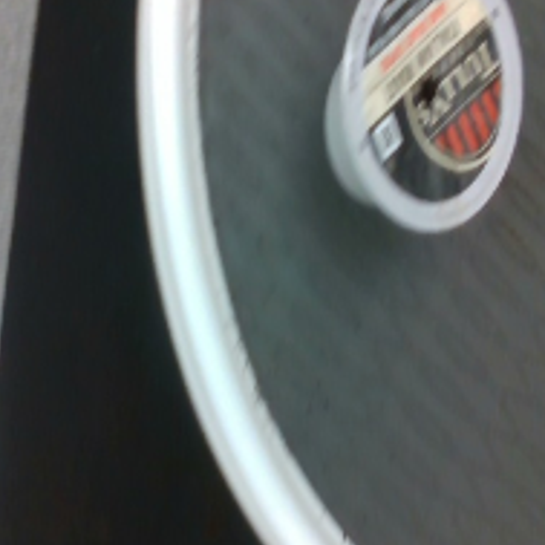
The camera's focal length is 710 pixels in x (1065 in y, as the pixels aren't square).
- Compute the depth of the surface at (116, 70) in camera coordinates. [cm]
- About 39.4 cm
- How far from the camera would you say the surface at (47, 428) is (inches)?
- About 15.3 in
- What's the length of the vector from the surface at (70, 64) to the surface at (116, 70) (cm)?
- About 2.5 cm
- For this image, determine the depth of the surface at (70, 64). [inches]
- About 15.4 in
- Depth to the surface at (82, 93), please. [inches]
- About 15.4 in
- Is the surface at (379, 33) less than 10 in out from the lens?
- Yes
